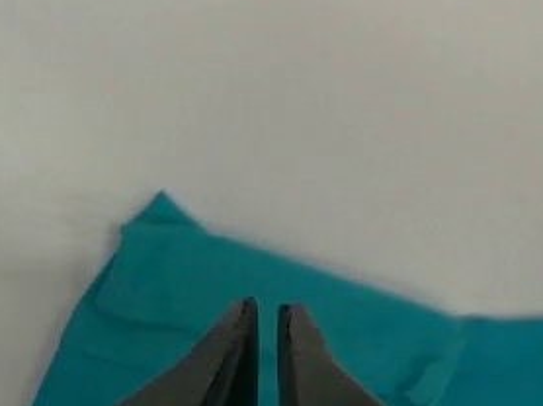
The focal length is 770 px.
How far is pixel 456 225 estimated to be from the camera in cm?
35.5

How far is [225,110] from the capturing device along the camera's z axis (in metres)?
0.32

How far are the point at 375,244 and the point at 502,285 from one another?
2.80 inches

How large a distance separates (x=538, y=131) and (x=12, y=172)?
0.24 meters

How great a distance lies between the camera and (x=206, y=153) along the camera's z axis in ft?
1.03

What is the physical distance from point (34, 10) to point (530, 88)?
9.15 inches

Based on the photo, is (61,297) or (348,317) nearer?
(61,297)

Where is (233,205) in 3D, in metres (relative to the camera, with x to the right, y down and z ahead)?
(-0.015, 0.001, 0.317)

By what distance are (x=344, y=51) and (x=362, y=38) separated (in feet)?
0.04

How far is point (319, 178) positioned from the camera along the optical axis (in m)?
0.33

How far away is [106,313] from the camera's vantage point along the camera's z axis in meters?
0.29

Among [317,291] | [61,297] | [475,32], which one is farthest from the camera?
[475,32]

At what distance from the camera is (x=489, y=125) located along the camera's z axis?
0.36 meters

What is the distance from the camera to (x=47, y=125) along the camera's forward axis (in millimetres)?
293

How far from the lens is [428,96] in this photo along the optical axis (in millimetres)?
355

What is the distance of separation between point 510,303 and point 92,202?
7.88 inches

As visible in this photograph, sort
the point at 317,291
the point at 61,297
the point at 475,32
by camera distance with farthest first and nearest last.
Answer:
the point at 475,32, the point at 317,291, the point at 61,297

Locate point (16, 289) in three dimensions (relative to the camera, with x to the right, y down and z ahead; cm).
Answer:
(-9.4, 3.2, 28.5)

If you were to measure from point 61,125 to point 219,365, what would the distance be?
0.21 m

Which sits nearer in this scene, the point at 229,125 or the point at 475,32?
the point at 229,125

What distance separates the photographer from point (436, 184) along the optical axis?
353 millimetres

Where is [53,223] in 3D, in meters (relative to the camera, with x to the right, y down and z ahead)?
(-0.082, 0.008, 0.291)
